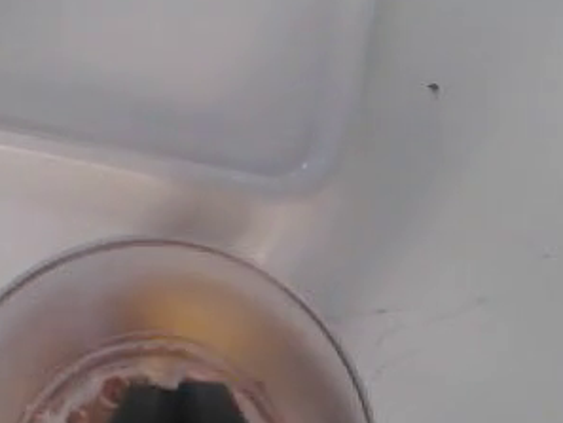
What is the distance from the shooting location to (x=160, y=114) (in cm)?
35.3

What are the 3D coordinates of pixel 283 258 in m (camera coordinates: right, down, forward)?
(0.001, 0.018, 0.352)

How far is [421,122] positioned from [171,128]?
0.318 ft

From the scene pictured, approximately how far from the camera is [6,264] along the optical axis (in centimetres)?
33.5

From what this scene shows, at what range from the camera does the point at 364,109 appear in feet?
1.208

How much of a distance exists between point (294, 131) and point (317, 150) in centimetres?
1.1

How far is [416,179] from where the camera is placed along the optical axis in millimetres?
365

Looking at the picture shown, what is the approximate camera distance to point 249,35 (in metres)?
0.364

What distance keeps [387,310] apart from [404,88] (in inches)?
3.43

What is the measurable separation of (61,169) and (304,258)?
0.319 ft

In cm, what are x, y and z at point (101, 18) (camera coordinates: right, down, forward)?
(-7.0, -7.6, 35.7)

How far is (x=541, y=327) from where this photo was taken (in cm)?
35.9

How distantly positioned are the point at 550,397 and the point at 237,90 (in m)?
0.159

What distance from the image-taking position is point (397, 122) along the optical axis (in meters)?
0.369

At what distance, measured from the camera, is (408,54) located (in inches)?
14.80

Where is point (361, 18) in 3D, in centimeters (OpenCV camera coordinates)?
(3.1, -7.6, 37.5)

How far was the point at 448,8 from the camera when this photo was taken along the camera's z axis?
15.05 inches

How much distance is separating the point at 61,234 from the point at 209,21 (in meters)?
0.101
